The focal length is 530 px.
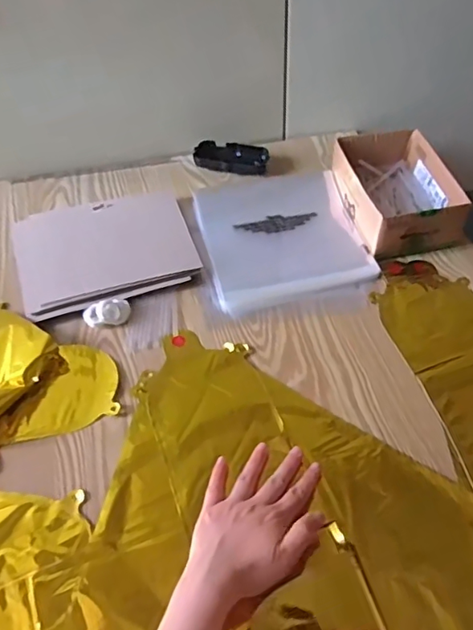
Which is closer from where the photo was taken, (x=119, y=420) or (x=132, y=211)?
(x=119, y=420)

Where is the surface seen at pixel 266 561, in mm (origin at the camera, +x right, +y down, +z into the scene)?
(23, 192, 398)

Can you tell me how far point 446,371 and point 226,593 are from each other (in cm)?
33.7

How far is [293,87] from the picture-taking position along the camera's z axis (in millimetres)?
850

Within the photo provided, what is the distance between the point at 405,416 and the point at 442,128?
0.67 m

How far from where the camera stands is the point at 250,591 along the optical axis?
1.261 ft

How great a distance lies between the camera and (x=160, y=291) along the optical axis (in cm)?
66.2

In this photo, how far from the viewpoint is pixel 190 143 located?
860 millimetres

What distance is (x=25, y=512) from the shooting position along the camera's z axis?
485 millimetres

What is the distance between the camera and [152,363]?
592mm

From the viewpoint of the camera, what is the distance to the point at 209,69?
80.4 cm

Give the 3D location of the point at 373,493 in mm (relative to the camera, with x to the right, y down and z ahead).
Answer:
(128, 167, 474)

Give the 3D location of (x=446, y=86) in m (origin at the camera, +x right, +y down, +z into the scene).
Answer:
(0.371, -0.399, 0.927)

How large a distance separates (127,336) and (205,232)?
192 mm

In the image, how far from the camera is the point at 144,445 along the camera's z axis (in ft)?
1.73

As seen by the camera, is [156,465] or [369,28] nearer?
[156,465]

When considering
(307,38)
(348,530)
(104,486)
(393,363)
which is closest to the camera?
(348,530)

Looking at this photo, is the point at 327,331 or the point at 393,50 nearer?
the point at 327,331

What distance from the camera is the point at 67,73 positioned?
748 mm

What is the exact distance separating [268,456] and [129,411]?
0.504ft

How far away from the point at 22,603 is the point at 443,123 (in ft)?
3.21

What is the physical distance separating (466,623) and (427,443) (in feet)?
0.54

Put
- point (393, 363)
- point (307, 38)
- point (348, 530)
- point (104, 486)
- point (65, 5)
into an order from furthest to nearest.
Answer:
point (307, 38), point (65, 5), point (393, 363), point (104, 486), point (348, 530)
